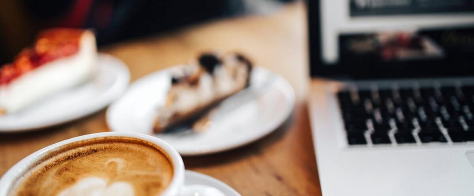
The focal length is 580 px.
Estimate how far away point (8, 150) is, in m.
0.46
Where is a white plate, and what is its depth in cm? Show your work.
Position in the image: (226, 118)
Opposite edges: (107, 115), (291, 110)
Size in pixels = sqrt((291 - 107)**2 + (115 - 110)**2) = 184 px
True size ~ 15.3 cm
Depth = focal length * true size / size in pixels = 580 * 15.3 / 184 = 48.2 cm
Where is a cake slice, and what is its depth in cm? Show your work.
Position in the image: (202, 86)
Opposite edges: (154, 122), (246, 58)
Size in pixels = sqrt((246 - 154)**2 + (122 - 58)**2) = 112 px
True size ~ 9.4 cm
Depth = focal length * true size / size in pixels = 580 * 9.4 / 112 = 48.7 cm
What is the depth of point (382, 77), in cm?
48.6
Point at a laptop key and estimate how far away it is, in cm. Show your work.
Position in the image: (430, 135)
Opposite edges: (418, 133), (445, 138)
Size in pixels = sqrt((445 - 418)**2 + (138 - 133)**2) = 27 px
True size ~ 1.9 cm
Depth = focal length * true size / size in pixels = 580 * 1.9 / 27 = 40.8 cm
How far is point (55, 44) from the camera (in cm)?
59.2
